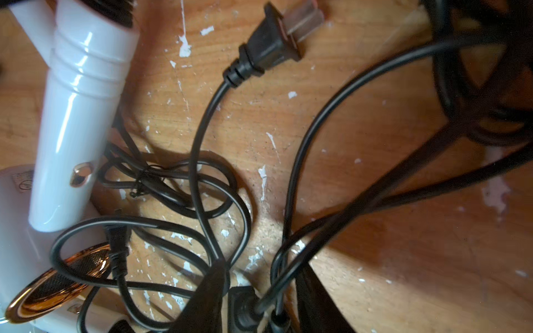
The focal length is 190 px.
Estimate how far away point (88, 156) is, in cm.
13.0
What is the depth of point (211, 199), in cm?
13.9
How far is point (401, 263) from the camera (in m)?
0.094
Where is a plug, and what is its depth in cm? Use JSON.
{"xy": [271, 46], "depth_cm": 8.2}
